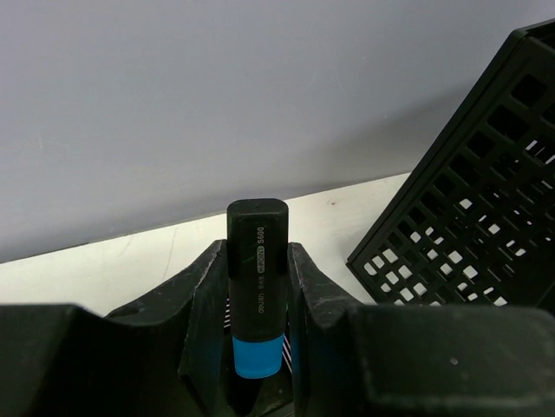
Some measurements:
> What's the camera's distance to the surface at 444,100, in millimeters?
419mm
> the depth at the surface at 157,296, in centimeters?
8.6cm
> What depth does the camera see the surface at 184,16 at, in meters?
0.231m
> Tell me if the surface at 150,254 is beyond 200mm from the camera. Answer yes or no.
yes
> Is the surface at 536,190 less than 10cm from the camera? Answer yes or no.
no
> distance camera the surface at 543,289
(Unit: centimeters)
21.9cm
